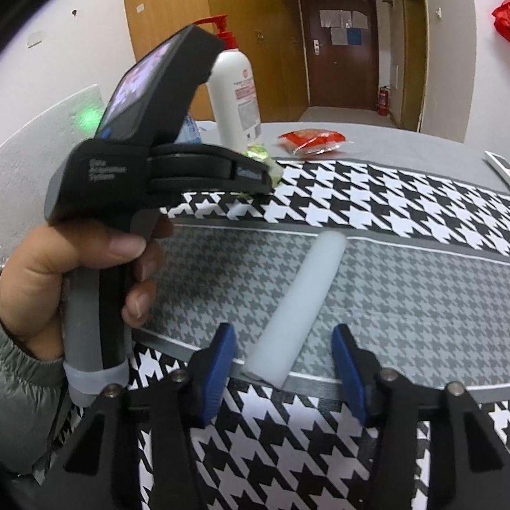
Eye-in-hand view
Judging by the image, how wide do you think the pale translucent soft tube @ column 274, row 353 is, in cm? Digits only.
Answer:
2.2
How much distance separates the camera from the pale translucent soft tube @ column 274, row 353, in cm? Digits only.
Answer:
11.7
